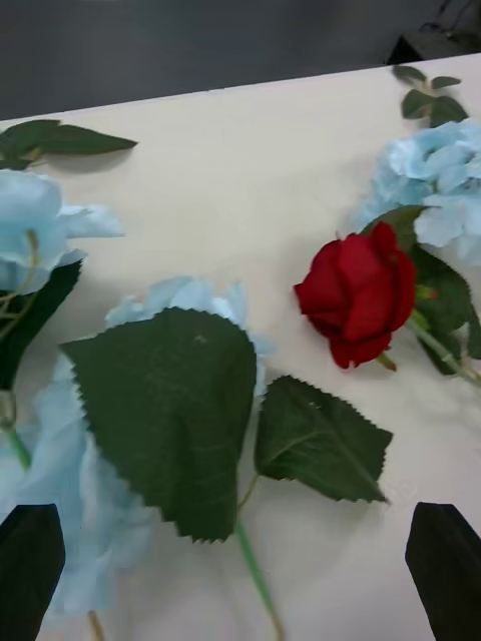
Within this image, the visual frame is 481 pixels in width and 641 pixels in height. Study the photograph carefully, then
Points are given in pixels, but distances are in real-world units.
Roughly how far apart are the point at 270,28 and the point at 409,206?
2.290m

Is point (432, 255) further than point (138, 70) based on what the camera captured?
No

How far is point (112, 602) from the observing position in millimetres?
183

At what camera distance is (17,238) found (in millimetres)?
192

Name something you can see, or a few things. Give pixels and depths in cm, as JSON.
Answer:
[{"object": "big dark leaf", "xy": [169, 410], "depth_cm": 14.4}]

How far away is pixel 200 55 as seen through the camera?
5.881ft

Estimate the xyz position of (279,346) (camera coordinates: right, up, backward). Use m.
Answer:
(0.028, -0.017, -0.268)

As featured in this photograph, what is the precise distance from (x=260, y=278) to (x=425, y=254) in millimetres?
130

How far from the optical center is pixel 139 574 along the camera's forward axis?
0.191m

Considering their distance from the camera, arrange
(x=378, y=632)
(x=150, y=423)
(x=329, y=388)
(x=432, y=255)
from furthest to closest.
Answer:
(x=432, y=255), (x=329, y=388), (x=378, y=632), (x=150, y=423)

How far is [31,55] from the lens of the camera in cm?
153.4

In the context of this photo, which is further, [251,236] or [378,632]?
[251,236]

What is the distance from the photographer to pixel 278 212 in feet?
1.077

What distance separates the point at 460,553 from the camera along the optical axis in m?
0.083

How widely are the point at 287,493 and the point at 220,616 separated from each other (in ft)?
0.223

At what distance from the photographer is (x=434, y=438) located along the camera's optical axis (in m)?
0.261

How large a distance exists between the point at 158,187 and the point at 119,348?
0.200m

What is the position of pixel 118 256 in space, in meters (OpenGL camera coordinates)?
(-0.083, 0.045, -0.274)
